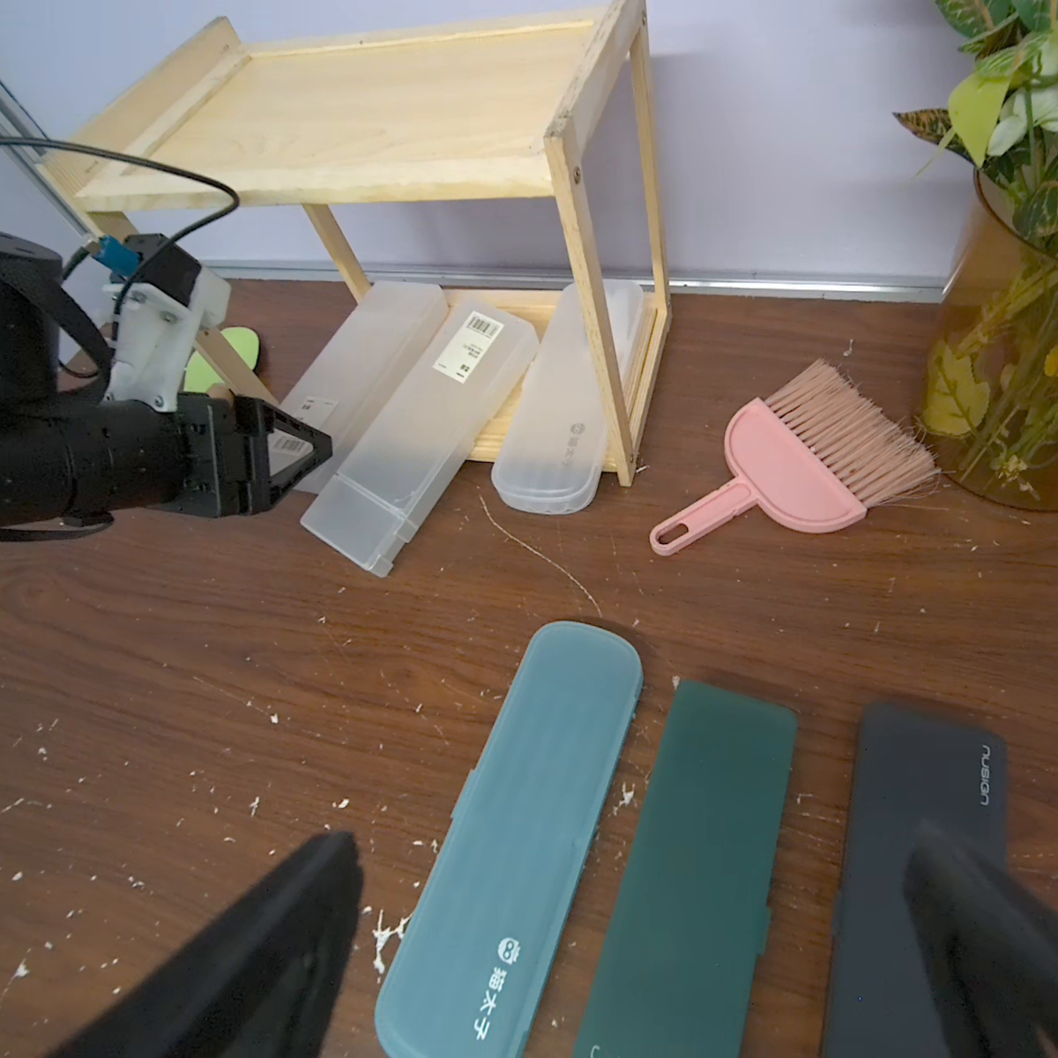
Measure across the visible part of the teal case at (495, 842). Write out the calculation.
Real size ≈ 7.6 cm
Endpoints: (449, 827), (580, 871)
Apparent size = √((580 - 449)² + (871 - 827)²) = 138 px
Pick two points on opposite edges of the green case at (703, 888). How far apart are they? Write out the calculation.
Real size ≈ 6.9 cm
Endpoints: (626, 867), (766, 905)
Apparent size = √((766 - 626)² + (905 - 867)²) = 145 px
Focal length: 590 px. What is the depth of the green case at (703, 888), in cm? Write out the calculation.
Distance = focal length × real size / apparent size = 590 × 6.9 / 145 = 28.1 cm
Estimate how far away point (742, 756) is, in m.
0.321
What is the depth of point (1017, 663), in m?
0.348
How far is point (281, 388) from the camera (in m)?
0.594
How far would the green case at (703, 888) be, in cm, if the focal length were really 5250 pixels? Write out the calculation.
Distance = focal length × real size / apparent size = 5250 × 6.9 / 145 = 249.8 cm
